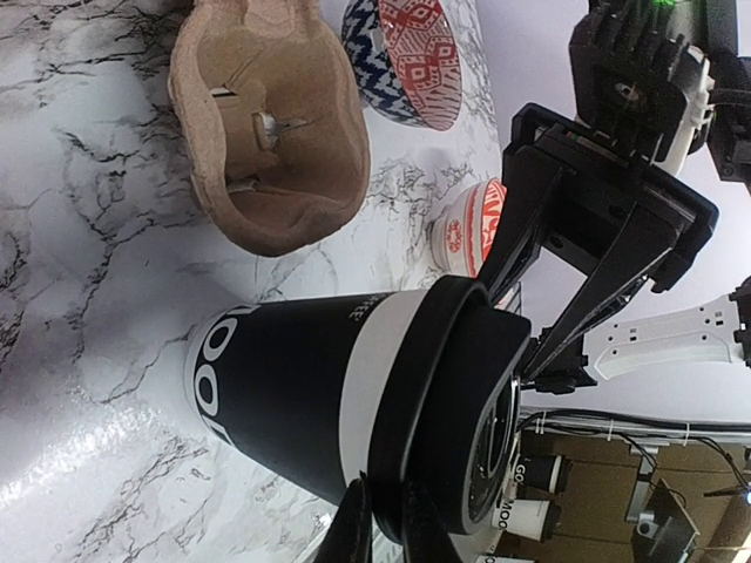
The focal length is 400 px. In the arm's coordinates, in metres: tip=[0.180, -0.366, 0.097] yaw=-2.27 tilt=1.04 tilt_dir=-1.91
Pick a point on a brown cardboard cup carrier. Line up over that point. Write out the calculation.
Brown cardboard cup carrier: at (264, 94)
Going straight down, the gripper lands at: (310, 466)
Error right in the image ≈ 0.057 m, after correcting for the viewing angle (in raw pixels, the point is left of the landing spot)
Error up in the image ≈ 0.142 m
Image right, in the arm's axes = (cos(yaw), sin(yaw)) = (cos(-2.27), sin(-2.27)) = (-0.644, -0.765)
Image up, in the arm's axes = (-sin(yaw), cos(yaw)) = (0.765, -0.644)
Move = error right * image right + error up * image up = 0.057 * (-0.644, -0.765) + 0.142 * (0.765, -0.644) = (0.072, -0.135) m
Target = tip + move = (0.180, -0.366) + (0.072, -0.135) = (0.252, -0.501) m
Distance to move = sqrt(0.072^2 + (-0.135)^2) = 0.153 m
Already lined up (within 0.02 m)? 0.153 >= 0.02, so no
